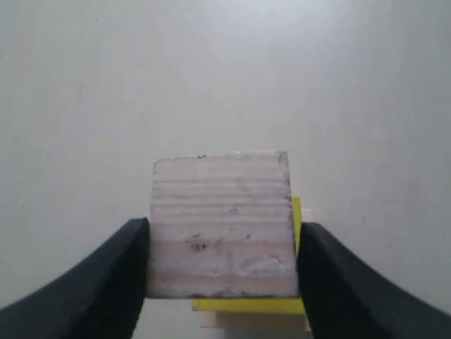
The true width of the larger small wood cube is 1.9 inches.
